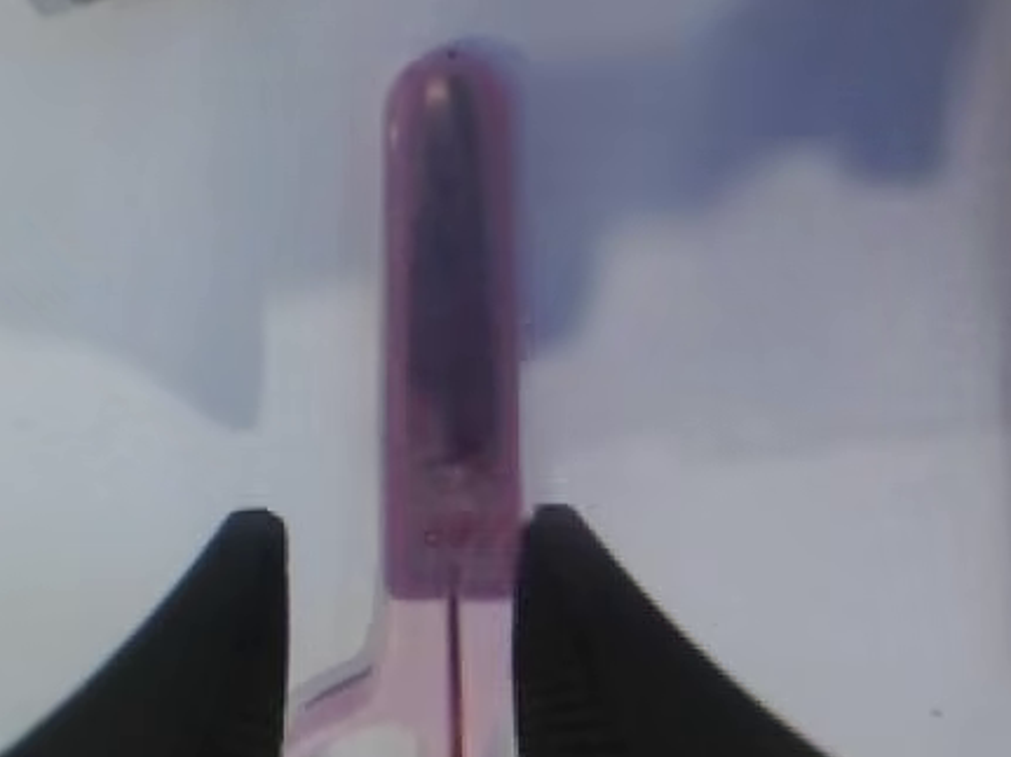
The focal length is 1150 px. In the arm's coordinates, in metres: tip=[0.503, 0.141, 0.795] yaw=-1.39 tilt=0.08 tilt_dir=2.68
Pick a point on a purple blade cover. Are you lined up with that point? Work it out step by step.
Purple blade cover: at (451, 418)
Where the gripper would land: (410, 444)
Offset right in the image ≈ 0.005 m
Offset up in the image ≈ 0.004 m
Image right, in the arm's axes = (cos(yaw), sin(yaw)) = (cos(-1.39), sin(-1.39)) = (0.180, -0.984)
Image up, in the arm's axes = (-sin(yaw), cos(yaw)) = (0.984, 0.180)
Move = offset right * image right + offset up * image up = 0.005 * (0.180, -0.984) + 0.004 * (0.984, 0.180) = (0.005, -0.004) m
New position = tip + move = (0.503, 0.141) + (0.005, -0.004) = (0.508, 0.137) m
Distance to move = sqrt(0.005^2 + (-0.004)^2) = 0.006 m
Lined up (within 0.02 m)? 0.006 < 0.02, so yes
